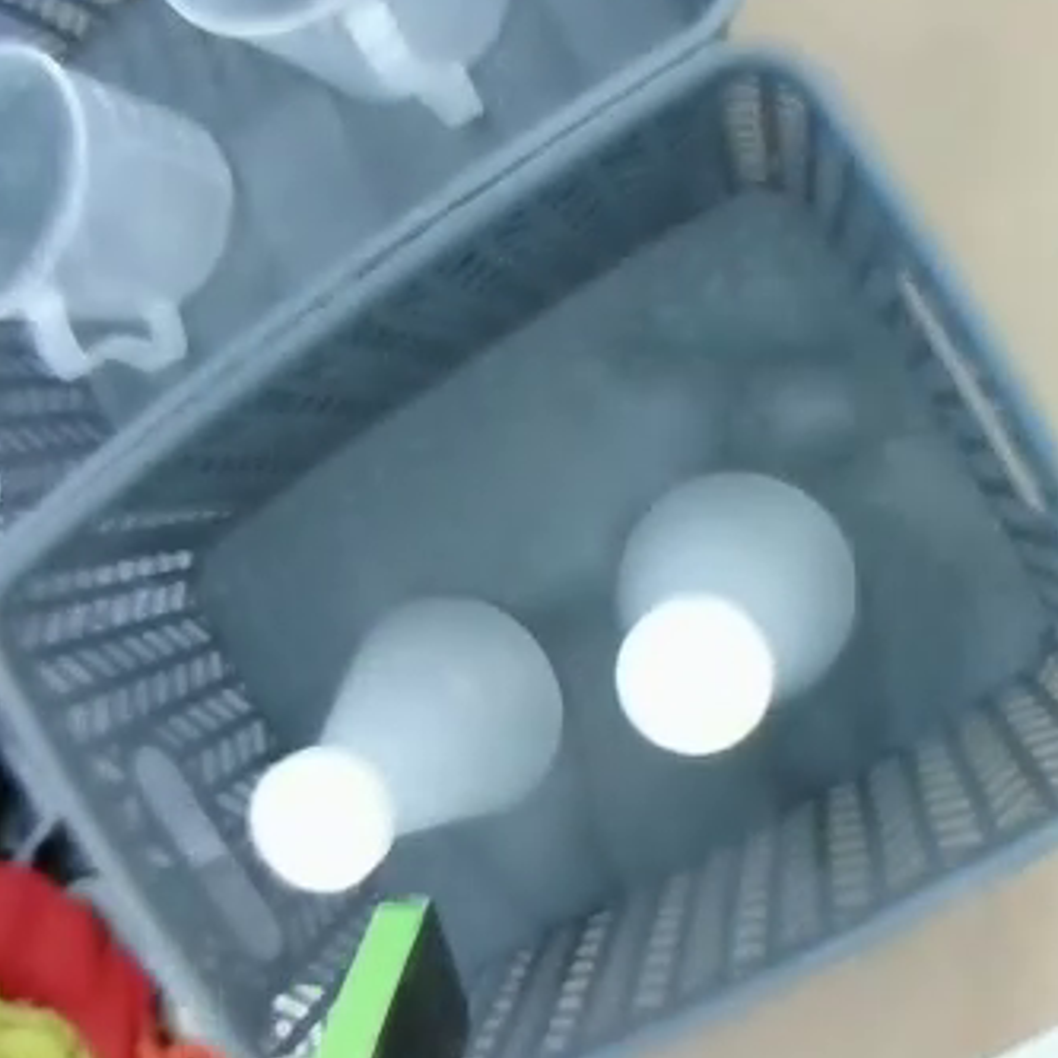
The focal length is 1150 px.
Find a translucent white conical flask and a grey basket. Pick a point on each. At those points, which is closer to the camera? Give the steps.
Translucent white conical flask: at (443, 722), depth ≈ 35.5 cm
Grey basket: at (710, 258), depth ≈ 40.0 cm
Depths: 35.5 < 40.0
Closer: translucent white conical flask
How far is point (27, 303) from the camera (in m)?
0.33
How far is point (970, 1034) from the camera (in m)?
0.43
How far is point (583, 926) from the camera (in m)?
0.43
